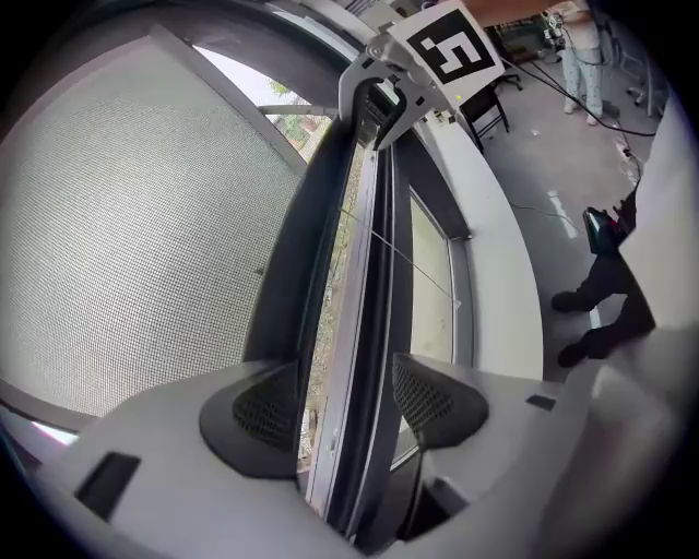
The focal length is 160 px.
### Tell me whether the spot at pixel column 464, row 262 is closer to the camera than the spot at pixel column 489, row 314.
Nope.

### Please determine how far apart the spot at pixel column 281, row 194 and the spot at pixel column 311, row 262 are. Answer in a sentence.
The segment joining the spot at pixel column 281, row 194 and the spot at pixel column 311, row 262 has a length of 47.2cm.

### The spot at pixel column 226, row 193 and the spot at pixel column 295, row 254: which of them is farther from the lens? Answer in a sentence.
In this photo, of the spot at pixel column 226, row 193 and the spot at pixel column 295, row 254, the more distant one is the spot at pixel column 226, row 193.

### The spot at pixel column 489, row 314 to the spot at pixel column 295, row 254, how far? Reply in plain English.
Straight-line distance, the spot at pixel column 489, row 314 to the spot at pixel column 295, row 254: 82.4cm.

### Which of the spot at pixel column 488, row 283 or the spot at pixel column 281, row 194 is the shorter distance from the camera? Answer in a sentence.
Out of the spot at pixel column 488, row 283 and the spot at pixel column 281, row 194, closest to the camera is the spot at pixel column 281, row 194.

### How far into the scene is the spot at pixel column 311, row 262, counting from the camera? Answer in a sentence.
The scene depth at the spot at pixel column 311, row 262 is 11.0cm.

